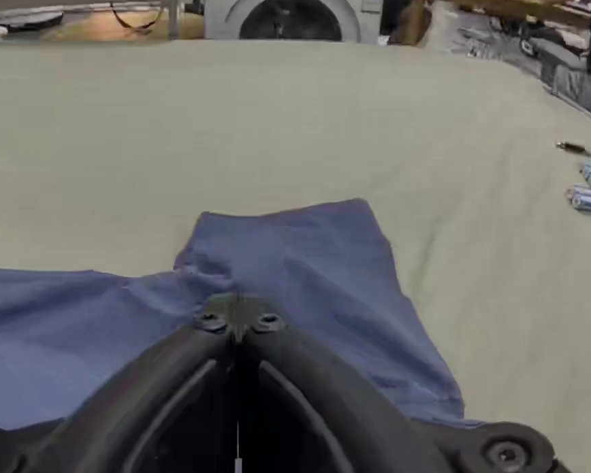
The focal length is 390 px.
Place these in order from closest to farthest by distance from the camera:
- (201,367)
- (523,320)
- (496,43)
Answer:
(201,367) < (523,320) < (496,43)

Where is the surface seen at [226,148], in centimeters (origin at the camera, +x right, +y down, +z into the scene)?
(-8.0, -10.1, 43.5)

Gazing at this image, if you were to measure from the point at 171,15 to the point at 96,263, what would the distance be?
1.109 meters

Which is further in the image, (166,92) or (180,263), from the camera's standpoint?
(166,92)

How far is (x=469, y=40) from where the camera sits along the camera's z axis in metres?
3.447

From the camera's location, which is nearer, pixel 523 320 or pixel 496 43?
pixel 523 320

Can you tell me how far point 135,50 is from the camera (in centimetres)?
72.8

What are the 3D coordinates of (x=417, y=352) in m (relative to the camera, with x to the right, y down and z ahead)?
(0.078, 0.076, 0.240)

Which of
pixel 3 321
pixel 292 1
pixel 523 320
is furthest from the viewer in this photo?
pixel 292 1

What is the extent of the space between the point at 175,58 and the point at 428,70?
54.6 cm

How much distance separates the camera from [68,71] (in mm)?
593

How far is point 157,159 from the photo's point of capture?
1.320 feet

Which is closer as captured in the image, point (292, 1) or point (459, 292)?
point (459, 292)

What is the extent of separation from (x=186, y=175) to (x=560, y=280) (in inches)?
15.27

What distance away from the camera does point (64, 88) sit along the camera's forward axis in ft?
1.738

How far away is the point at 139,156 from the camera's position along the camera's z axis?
40.3 cm

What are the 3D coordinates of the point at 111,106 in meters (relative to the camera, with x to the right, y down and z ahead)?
(-0.266, -0.179, 0.490)

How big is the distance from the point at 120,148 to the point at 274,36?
0.908m

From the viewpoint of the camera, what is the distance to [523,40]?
3283 mm

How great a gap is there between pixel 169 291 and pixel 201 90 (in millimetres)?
411

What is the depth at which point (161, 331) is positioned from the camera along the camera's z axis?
244 millimetres

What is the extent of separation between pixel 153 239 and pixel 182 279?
0.223 ft

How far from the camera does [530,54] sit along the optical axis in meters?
3.196
